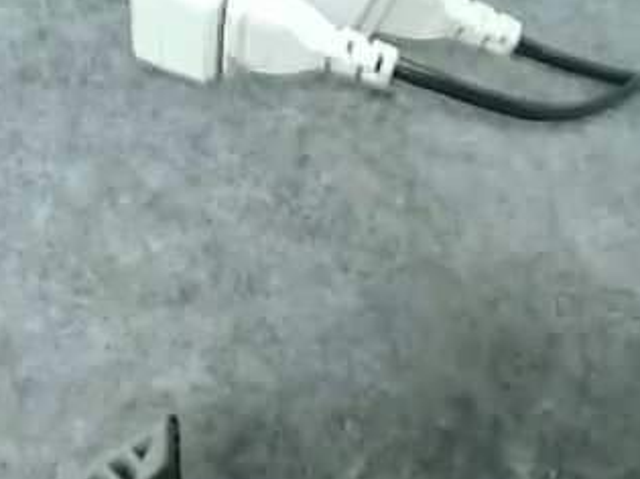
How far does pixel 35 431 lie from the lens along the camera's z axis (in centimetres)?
13.8

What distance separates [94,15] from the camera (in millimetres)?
163

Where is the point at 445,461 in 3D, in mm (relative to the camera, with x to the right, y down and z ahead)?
(21, 37, 152)

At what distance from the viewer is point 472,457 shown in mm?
153

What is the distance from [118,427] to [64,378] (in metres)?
0.012

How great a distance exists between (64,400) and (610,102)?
11.2 cm

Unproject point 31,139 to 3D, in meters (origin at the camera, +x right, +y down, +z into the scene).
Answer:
(-0.048, -0.017, 0.153)

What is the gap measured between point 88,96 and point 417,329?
0.069 m

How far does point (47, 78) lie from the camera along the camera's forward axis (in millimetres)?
158

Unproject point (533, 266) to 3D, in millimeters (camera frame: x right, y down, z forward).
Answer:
(38, 5, 166)

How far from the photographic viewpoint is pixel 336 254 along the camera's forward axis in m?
0.157

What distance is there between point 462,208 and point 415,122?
0.018m

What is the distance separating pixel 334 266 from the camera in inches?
6.16

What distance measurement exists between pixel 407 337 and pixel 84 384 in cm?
5.4

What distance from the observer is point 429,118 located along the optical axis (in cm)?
16.9

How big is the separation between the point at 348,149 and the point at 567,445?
63 millimetres

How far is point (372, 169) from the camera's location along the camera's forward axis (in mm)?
164

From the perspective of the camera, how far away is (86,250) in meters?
0.148
